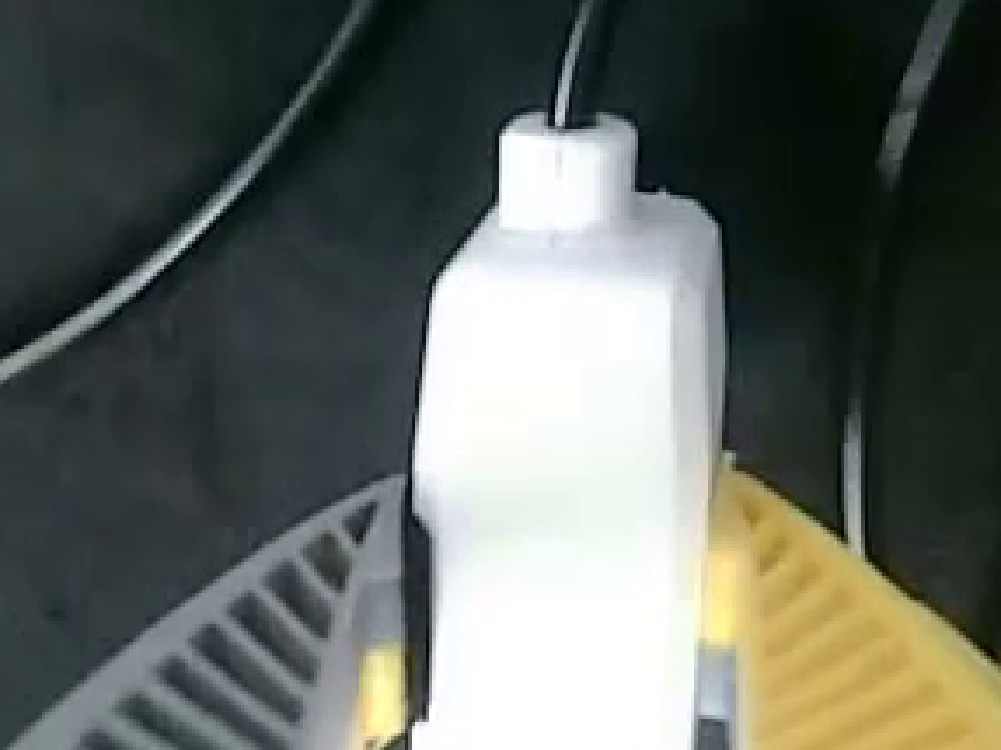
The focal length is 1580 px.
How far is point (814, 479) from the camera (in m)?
0.14
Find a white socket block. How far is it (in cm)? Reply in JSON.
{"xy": [570, 381], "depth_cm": 10.9}
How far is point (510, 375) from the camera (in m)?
0.11
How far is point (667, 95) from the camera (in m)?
0.14
